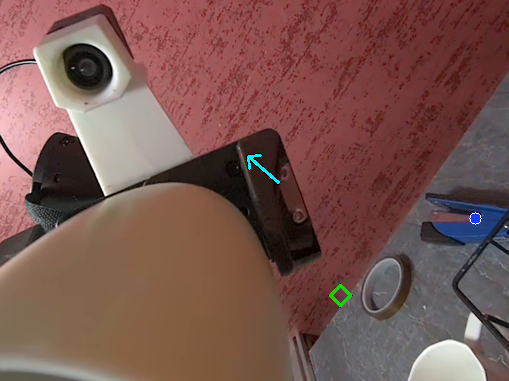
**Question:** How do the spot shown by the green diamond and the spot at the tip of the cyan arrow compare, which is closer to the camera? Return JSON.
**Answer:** {"estimate": "spot at the tip of the cyan arrow"}

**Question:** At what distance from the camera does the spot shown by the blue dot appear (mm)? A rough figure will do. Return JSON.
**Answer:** {"estimate_mm": 510}

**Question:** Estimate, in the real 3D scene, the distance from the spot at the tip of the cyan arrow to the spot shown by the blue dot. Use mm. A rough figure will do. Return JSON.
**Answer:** {"estimate_mm": 424}

